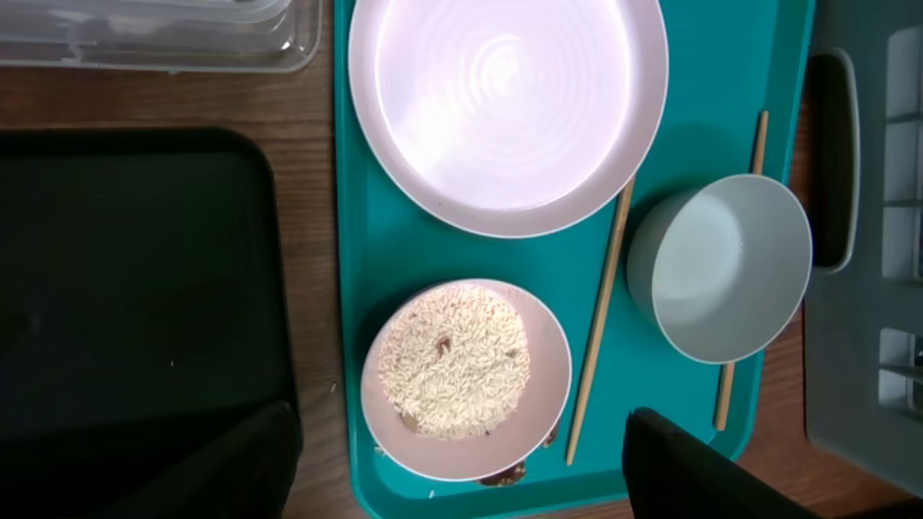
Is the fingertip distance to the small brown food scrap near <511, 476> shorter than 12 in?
yes
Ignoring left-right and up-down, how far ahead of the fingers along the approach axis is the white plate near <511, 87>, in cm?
22.1
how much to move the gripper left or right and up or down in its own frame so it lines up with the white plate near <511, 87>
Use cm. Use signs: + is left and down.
[-2.8, -4.3]
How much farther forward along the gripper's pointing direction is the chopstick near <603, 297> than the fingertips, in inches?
8.0
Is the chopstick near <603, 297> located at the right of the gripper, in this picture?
yes
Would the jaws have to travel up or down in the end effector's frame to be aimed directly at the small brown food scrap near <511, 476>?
down
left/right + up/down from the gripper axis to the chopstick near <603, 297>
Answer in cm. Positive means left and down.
[-9.5, 8.9]
